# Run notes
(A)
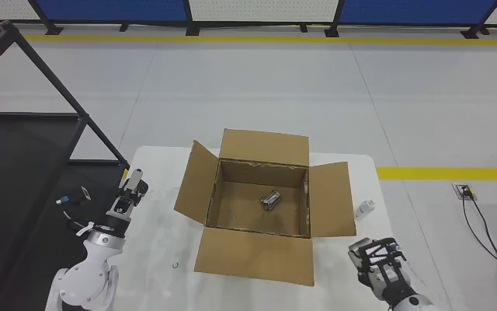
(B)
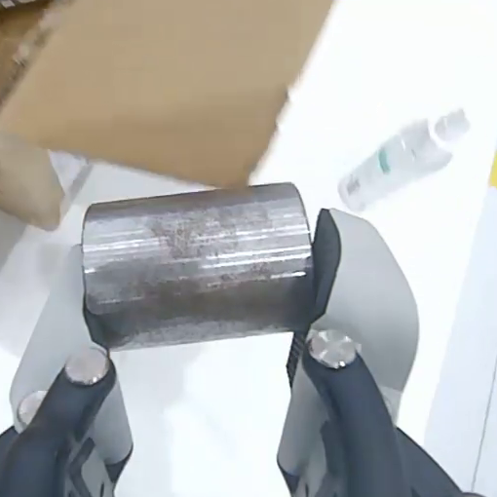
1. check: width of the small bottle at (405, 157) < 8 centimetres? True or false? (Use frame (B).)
true
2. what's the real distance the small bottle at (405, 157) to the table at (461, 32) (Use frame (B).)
~23.7 centimetres
